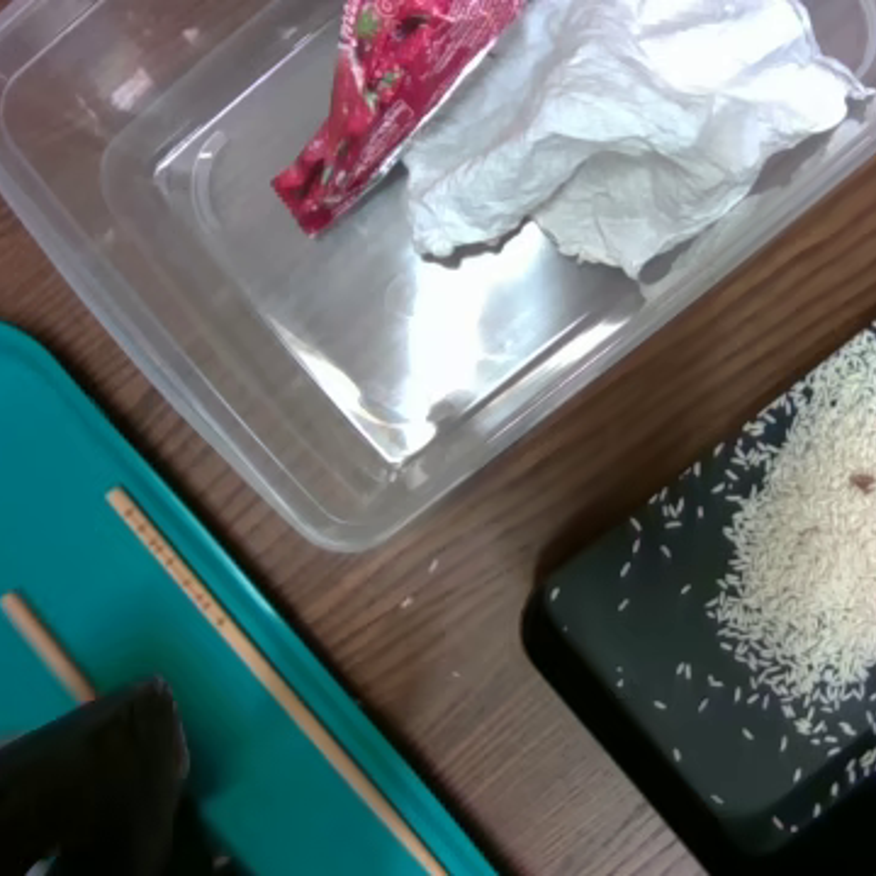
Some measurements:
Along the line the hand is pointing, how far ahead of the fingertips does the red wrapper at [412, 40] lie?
24.6 cm
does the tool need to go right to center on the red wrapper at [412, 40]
no
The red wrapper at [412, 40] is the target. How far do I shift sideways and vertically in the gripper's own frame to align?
left by 5.3 cm, then up by 8.3 cm
